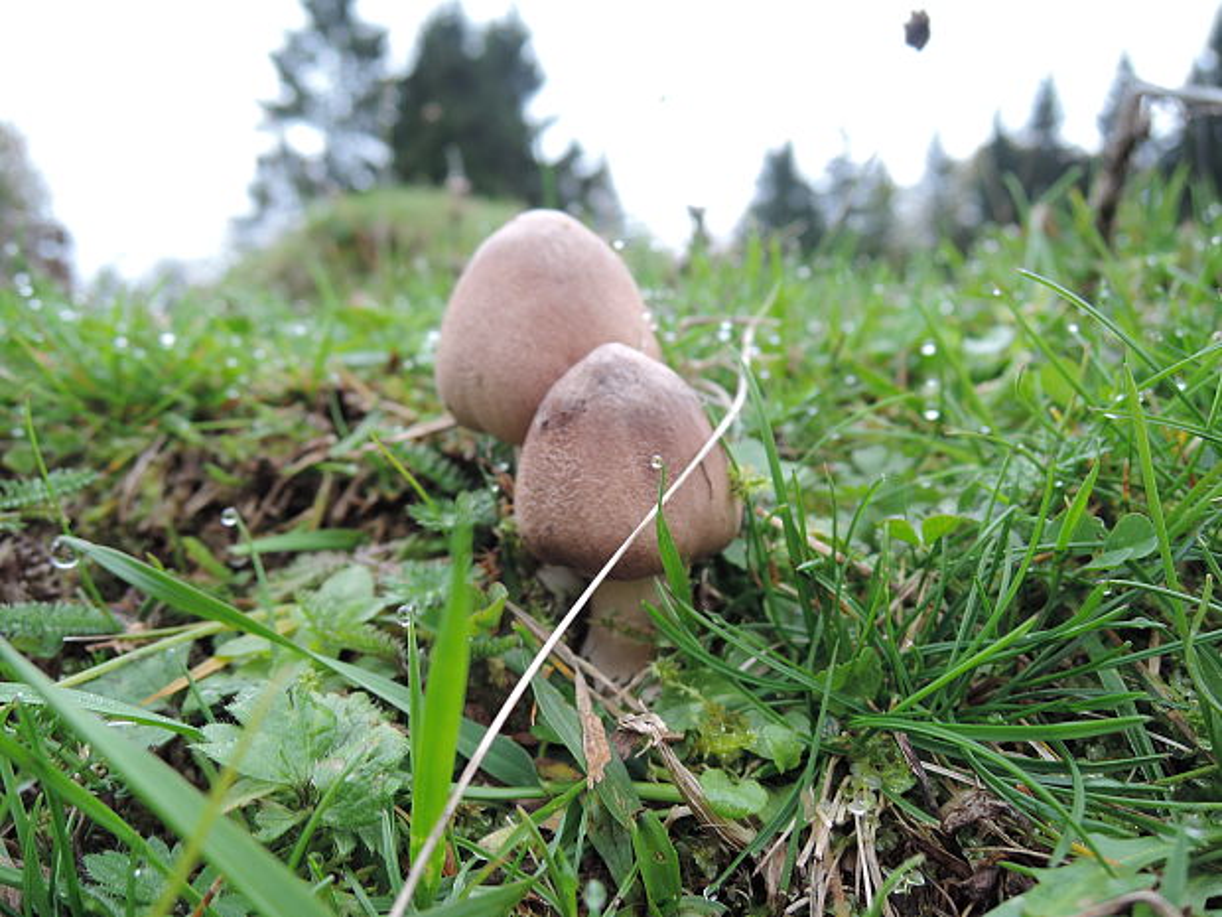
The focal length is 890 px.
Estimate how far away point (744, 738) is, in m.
0.131
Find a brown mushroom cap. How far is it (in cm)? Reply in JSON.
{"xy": [533, 320], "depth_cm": 17.0}
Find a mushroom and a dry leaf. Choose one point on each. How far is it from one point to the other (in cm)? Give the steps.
Mushroom: at (617, 490), depth ≈ 14.3 cm
Dry leaf: at (592, 734), depth ≈ 13.1 cm
Gap across the image ≈ 3.6 cm
Depth gap = 14.3 - 13.1 = 1.2 cm
Straight-line distance = √(gap across the image² + depth gap²) = √(3.6² + 1.2²) = 3.8 cm
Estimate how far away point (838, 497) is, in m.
0.171
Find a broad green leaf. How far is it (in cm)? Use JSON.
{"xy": [239, 622], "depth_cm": 11.4}
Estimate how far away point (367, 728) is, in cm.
12.9
